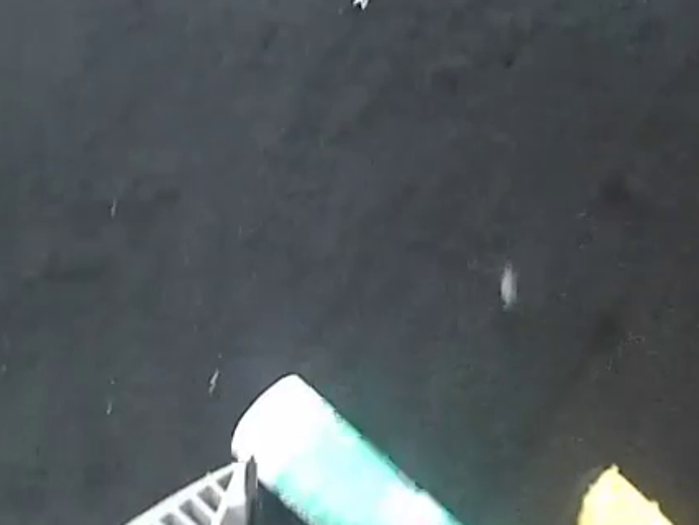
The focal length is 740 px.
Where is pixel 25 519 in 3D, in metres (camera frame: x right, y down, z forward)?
(-0.072, 0.057, 0.159)

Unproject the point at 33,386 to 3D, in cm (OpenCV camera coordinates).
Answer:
(-7.5, 2.9, 17.1)

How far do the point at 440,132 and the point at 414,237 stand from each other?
33 mm

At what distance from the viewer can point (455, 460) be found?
17.3cm

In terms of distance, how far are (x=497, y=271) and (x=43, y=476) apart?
0.121 m

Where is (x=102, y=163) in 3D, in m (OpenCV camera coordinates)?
(-0.066, -0.027, 0.197)

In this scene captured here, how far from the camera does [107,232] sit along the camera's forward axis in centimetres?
18.9

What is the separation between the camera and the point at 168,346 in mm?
178

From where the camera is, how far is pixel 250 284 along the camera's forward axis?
0.612 ft

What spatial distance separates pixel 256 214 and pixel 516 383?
0.078 metres

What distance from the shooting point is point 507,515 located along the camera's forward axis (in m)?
0.169

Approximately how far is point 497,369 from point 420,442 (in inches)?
1.05

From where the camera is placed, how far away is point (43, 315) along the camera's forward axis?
0.179 m

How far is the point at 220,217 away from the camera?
7.62 inches

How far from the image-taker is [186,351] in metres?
0.178

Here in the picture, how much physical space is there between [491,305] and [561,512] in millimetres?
51

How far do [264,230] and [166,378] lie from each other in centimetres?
4.6

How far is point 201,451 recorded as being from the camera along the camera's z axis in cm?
16.8
